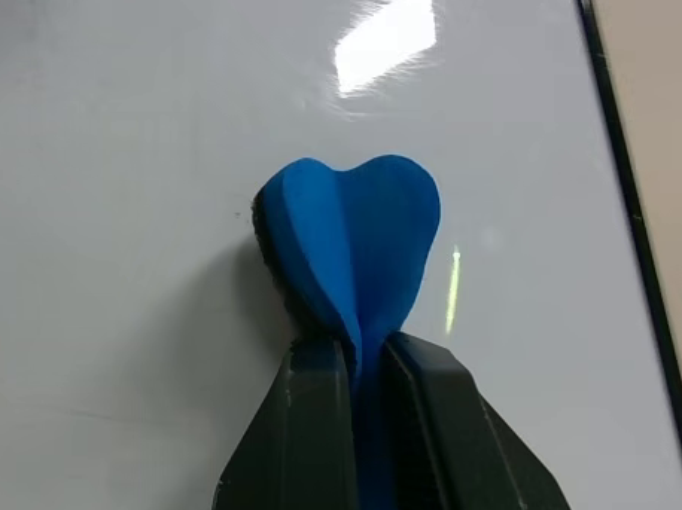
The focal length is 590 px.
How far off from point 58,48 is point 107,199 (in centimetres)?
3.4

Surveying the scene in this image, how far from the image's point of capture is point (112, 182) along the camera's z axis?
0.110 metres

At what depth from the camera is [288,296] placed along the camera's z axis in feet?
0.313

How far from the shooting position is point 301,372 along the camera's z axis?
0.078m

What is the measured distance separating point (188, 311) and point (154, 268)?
0.034ft

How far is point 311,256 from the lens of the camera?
0.095 meters

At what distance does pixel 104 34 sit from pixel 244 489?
9.7 centimetres

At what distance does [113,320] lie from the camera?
0.102 meters

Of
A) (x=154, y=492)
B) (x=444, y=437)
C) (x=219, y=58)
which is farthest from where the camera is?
(x=219, y=58)

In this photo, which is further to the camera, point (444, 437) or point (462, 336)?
point (462, 336)

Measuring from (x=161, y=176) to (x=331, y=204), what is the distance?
1.38 inches

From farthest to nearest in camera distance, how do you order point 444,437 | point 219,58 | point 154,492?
1. point 219,58
2. point 154,492
3. point 444,437

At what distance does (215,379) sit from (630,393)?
9.2cm

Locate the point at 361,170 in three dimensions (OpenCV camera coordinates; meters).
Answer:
(0.003, -0.015, 0.107)

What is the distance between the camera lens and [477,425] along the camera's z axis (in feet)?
0.232

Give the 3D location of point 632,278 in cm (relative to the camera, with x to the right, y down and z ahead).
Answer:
(6.7, 0.6, 14.1)

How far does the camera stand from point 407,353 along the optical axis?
0.275 ft

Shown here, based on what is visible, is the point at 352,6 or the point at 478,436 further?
the point at 352,6

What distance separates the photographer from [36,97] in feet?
0.365

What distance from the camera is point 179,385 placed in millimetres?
101

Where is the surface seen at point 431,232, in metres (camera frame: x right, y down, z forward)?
(0.015, -0.004, 0.104)
